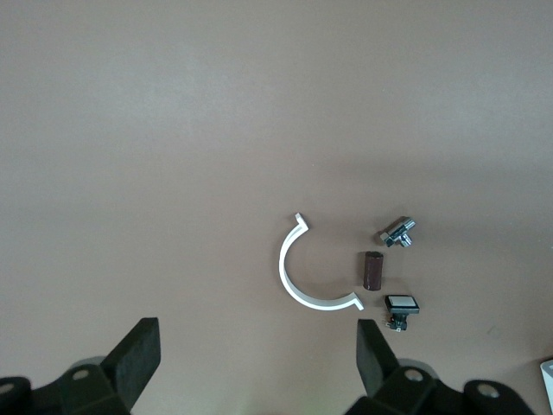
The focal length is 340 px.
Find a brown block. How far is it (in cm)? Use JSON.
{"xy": [373, 270], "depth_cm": 55.4}
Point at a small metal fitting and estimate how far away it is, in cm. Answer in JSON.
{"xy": [397, 233], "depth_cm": 54.2}
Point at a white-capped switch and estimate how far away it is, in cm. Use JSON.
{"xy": [401, 306], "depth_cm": 56.3}
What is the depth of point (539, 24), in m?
0.482
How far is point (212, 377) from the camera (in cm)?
64.3
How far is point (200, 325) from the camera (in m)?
0.617
